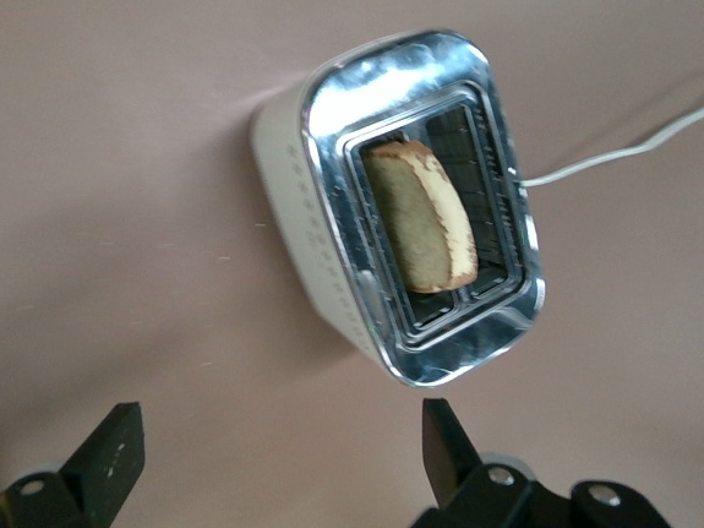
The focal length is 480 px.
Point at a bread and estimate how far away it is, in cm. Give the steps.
Pixel: (419, 203)
Edges: (399, 142), (448, 290)
Apparent span = sqrt((448 - 399)^2 + (290 - 142)^2) = 156 px
True span: about 10.2 cm
Distance = focal length * true span / apparent span = 480 * 10.2 / 156 = 31.4 cm
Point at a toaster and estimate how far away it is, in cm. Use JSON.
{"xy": [419, 86], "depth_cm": 31.1}
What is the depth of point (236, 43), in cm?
44.3
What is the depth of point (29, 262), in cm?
41.3
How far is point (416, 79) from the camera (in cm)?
31.0
